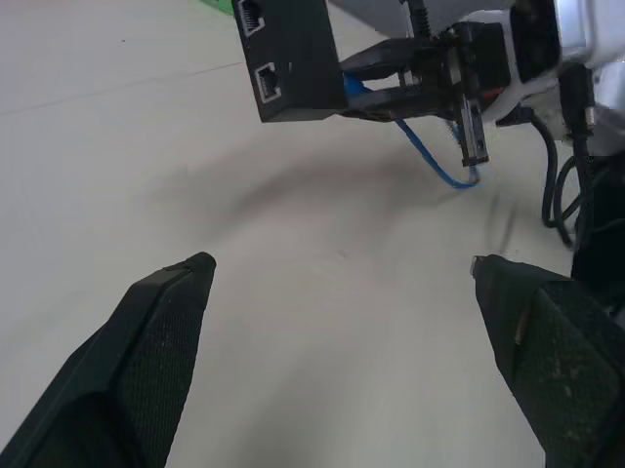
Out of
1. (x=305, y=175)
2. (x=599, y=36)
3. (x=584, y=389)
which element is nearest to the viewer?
(x=584, y=389)

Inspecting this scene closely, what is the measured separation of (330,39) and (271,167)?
0.133 meters

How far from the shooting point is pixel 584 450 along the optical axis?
0.200ft

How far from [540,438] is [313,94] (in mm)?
145

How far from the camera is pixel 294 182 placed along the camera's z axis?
294 millimetres

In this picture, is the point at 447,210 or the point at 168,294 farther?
the point at 447,210

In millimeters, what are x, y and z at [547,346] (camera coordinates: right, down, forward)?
(43, 20, 69)

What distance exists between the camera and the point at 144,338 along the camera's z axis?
64 millimetres

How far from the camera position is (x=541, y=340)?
0.232 feet

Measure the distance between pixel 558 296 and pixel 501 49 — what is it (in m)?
0.197

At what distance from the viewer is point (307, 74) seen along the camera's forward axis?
164 millimetres

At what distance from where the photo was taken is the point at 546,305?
70 millimetres

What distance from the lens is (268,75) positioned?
0.162m

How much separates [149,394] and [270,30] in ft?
0.473

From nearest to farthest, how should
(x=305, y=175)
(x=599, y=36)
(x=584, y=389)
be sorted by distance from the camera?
(x=584, y=389)
(x=599, y=36)
(x=305, y=175)

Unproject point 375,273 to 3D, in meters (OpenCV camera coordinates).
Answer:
(0.042, 0.026, 0.259)

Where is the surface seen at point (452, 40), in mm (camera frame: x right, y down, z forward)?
(79, -110, 215)

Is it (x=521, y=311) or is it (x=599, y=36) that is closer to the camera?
(x=521, y=311)

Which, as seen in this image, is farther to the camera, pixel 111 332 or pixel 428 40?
pixel 428 40

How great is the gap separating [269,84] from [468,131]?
11.9 centimetres

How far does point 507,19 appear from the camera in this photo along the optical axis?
0.213 metres

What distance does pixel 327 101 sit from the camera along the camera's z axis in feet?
0.572

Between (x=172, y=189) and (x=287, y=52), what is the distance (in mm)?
128
